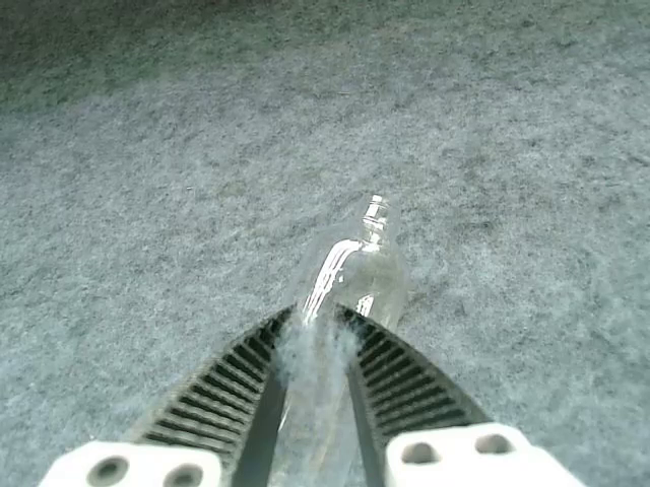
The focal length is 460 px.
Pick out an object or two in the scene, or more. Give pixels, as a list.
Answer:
- clear bottle (349, 275)

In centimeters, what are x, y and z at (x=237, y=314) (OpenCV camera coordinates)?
(-3.8, 3.1, 19.8)

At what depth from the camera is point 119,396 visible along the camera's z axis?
0.614 feet

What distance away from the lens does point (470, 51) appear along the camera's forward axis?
25.8cm

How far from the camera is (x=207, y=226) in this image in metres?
0.224

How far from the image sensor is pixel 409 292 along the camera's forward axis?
0.190m

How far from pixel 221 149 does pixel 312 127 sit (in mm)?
51

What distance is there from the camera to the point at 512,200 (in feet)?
0.673

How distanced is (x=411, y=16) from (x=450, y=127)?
0.094m

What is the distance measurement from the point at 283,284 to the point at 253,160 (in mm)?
76

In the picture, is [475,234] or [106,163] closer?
[475,234]

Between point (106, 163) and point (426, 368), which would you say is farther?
point (106, 163)

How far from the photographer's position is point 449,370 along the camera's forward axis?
0.565 ft

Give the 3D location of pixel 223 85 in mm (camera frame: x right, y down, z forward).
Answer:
(-61, -94, 276)

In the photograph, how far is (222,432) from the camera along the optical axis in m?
0.091

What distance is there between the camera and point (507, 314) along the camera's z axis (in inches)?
7.07

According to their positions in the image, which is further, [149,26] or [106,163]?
[149,26]

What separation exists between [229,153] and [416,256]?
117 millimetres
